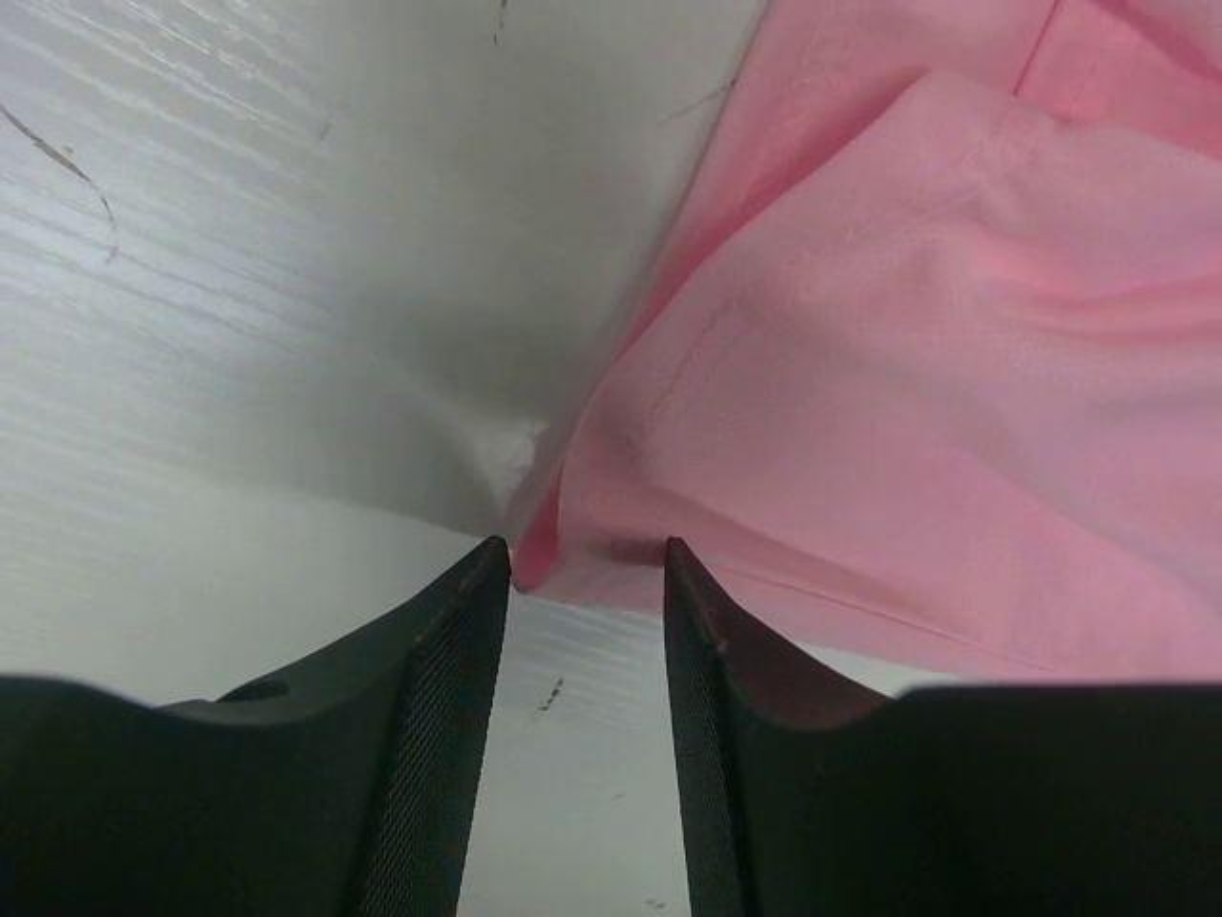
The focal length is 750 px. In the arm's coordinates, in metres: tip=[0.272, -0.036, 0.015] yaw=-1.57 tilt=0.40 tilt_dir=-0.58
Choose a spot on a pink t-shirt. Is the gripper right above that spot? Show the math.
Pink t-shirt: pixel (896, 323)
Where the gripper would land: (575, 533)
Gap right in the picture ~ 0.060 m
Gap up in the picture ~ 0.042 m
Picture right, in the arm's axes = (cos(yaw), sin(yaw)) = (cos(-1.57), sin(-1.57)) = (0.001, -1.000)
Picture up, in the arm's axes = (-sin(yaw), cos(yaw)) = (1.000, 0.001)
Move = gap right * picture right + gap up * picture up = 0.060 * (0.001, -1.000) + 0.042 * (1.000, 0.001) = (0.042, -0.060) m
New position = tip + move = (0.272, -0.036) + (0.042, -0.060) = (0.314, -0.096) m
Distance to move = sqrt(0.042**2 + (-0.060)**2) = 0.073 m
Lined up (within 0.02 m)? 0.073 >= 0.02, so no
